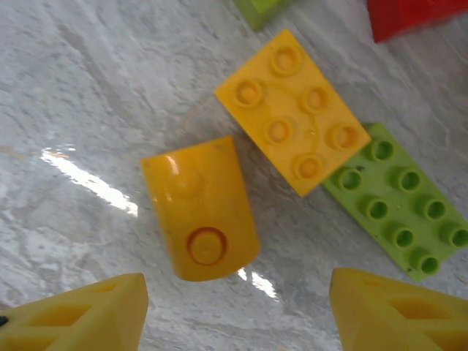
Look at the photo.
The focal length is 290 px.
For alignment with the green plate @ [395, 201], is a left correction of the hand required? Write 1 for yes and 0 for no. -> 0
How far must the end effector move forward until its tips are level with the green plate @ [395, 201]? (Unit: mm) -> about 27 millimetres
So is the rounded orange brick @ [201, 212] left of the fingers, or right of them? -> left
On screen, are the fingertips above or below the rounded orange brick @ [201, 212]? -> below
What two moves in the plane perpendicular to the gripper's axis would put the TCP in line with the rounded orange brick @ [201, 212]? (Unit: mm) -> left: 11 millimetres / up: 24 millimetres
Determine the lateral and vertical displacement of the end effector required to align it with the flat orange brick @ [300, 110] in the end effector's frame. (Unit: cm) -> right: 2.1 centimetres / up: 5.1 centimetres
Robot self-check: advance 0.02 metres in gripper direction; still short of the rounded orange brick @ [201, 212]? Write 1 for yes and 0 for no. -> 0
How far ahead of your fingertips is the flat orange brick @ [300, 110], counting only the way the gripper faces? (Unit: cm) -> about 2.6 centimetres
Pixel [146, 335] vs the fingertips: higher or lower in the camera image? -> lower
